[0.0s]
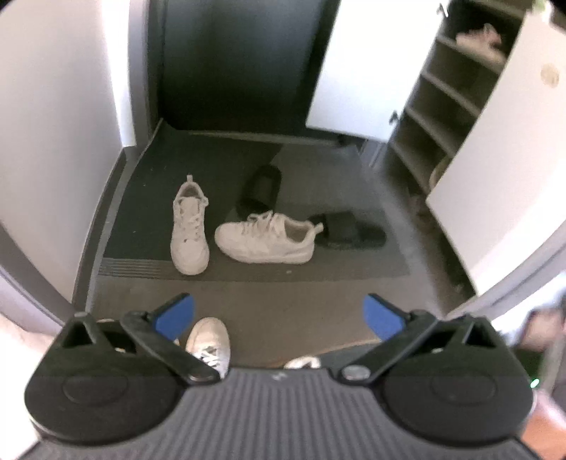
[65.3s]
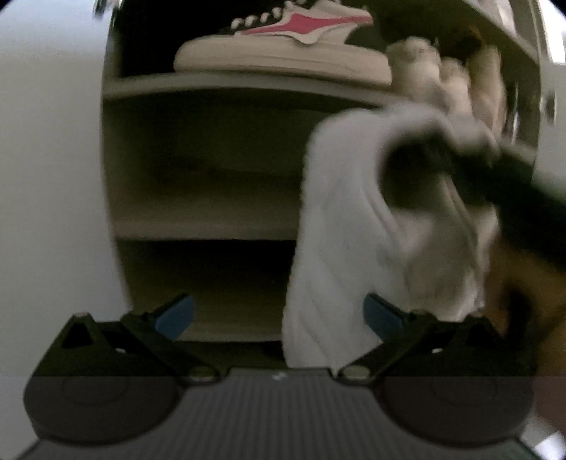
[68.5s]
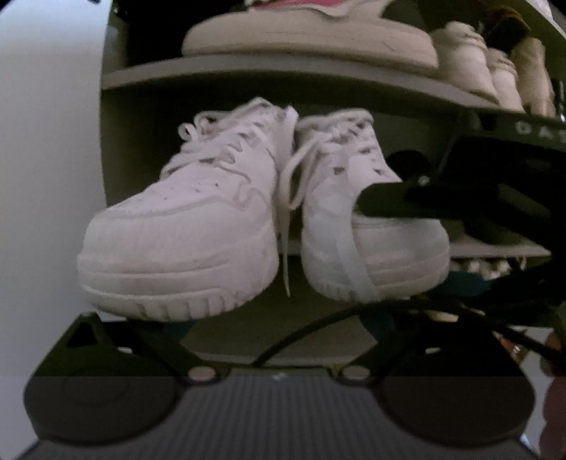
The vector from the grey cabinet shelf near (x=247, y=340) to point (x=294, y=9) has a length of 408 mm.
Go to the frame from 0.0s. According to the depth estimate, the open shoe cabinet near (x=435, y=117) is 883 mm from the camera.
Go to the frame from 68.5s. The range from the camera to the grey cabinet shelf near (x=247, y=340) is 362 mm.
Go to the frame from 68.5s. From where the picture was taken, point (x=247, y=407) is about 46 mm away.
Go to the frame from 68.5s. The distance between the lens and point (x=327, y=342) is 363 mm.
